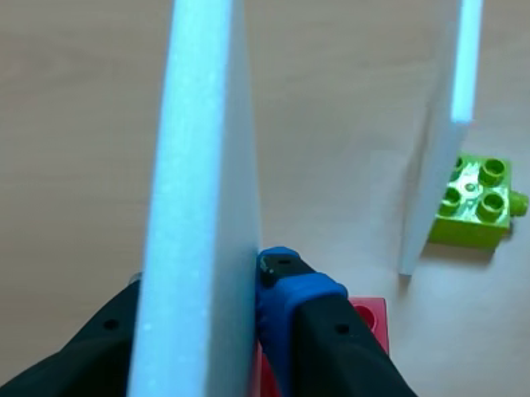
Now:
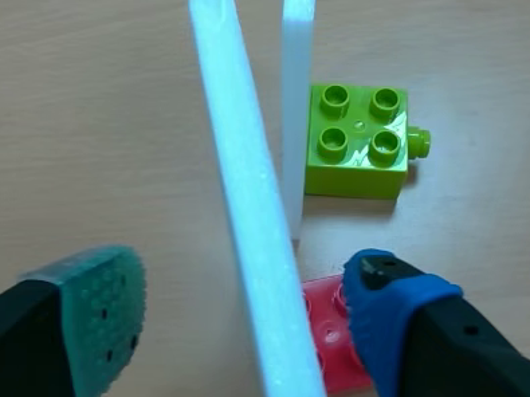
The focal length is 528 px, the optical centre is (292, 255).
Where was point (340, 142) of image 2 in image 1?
[455, 200]
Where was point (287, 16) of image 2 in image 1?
[453, 117]
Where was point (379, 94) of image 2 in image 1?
[488, 163]
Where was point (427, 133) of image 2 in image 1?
[526, 197]
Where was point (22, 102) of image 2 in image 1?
hidden
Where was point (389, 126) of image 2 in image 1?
[496, 189]
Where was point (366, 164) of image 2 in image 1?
[474, 218]
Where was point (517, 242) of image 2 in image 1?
out of view
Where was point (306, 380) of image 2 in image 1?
moved
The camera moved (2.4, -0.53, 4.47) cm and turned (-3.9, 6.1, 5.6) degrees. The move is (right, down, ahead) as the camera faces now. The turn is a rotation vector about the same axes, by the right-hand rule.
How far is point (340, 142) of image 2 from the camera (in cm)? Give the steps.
Match in image 1: (455, 200)
Lens distortion: small
Without the rotation = (455, 200) rotated by (3.9, -6.1, -5.6) degrees = (389, 153)
Parallax in x = 389 - 340 = 49 px
Pixels from centre = 389 - 292 = 97 px
Depth = (focal length · move right - pixels from centre · move ahead) / parallax = (528 · 2.4 - 97 · 4.47) / 49 = (1267.2 - 433.59) / 49 = 833.61 / 49 = 17.0 cm
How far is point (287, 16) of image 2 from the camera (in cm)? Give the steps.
Match in image 1: (453, 117)
Lens distortion: small
Without the rotation = (453, 117) rotated by (3.9, -6.1, -5.6) degrees = (380, 69)
Parallax in x = 380 - 287 = 93 px
Pixels from centre = 380 - 292 = 88 px
Depth = (focal length · move right - pixels from centre · move ahead) / parallax = (528 · 2.4 - 88 · 4.47) / 93 = (1267.2 - 393.36) / 93 = 873.84 / 93 = 9.4 cm
